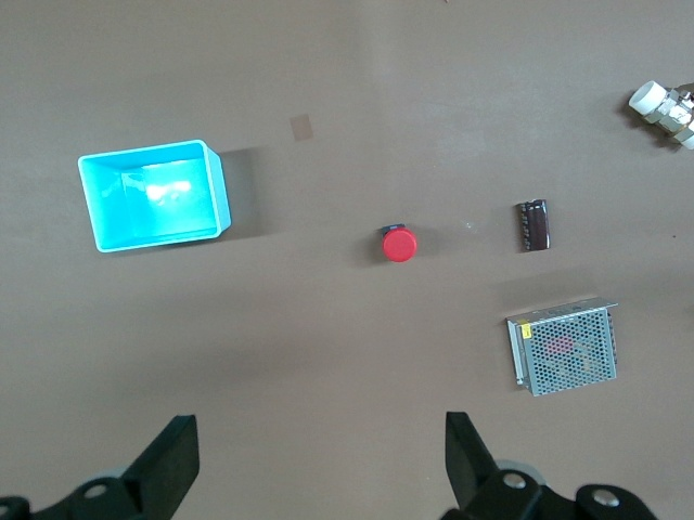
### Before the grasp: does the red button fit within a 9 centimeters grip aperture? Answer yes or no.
yes

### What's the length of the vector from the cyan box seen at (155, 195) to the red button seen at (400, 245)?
I get 31.8 centimeters.

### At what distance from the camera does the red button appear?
Estimated at 46.9 centimeters.

